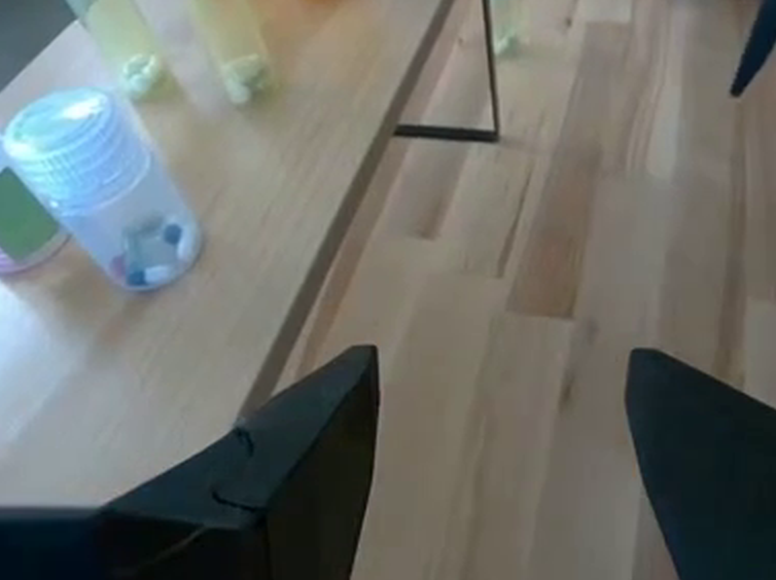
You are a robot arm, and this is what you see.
- What's the forward offset of the green label from the fingertips along the tool axis, in mm?
- around 112 mm
- Compute the distance between the fingertips and the white-capped bottle at (87, 163). Report lengths in mm.
- around 146 mm
- What left-right shift would put the TCP in line with the green label, in mm?
- left 158 mm
